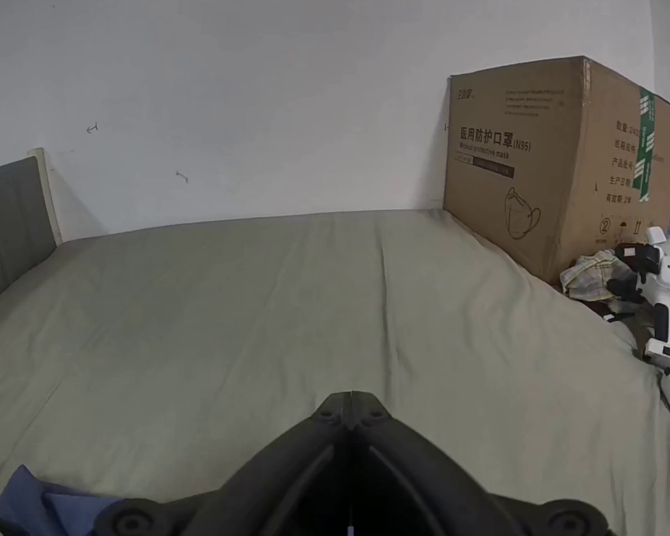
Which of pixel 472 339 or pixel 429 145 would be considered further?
pixel 429 145

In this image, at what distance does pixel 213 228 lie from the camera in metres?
0.951

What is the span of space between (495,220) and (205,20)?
1069 mm

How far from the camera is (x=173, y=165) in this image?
93.4 cm

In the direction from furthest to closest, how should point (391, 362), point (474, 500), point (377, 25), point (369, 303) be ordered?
point (377, 25) > point (369, 303) > point (391, 362) > point (474, 500)

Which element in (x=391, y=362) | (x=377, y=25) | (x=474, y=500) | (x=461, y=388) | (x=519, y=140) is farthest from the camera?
(x=377, y=25)

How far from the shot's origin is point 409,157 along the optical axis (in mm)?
1033

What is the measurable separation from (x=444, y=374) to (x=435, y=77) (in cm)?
96.8

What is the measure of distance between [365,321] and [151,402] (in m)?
0.334

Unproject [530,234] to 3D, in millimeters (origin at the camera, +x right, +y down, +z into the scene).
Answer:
(459, -79, 649)

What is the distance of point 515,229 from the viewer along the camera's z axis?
2.317 ft

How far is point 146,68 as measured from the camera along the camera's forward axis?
77.6 cm

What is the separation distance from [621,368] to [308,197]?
97.0 centimetres

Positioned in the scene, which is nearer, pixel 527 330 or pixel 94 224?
pixel 527 330

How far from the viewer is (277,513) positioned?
0.179 feet

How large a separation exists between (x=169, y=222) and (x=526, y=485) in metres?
1.164

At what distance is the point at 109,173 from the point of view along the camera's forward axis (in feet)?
2.956

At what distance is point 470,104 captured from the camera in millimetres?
843

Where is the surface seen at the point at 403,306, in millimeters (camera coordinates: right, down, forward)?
(117, 66, 533)

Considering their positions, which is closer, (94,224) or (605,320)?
(605,320)

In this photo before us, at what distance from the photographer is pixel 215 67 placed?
819 mm

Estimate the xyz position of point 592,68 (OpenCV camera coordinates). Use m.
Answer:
(0.495, -0.390, 0.392)

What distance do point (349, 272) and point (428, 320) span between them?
0.703ft
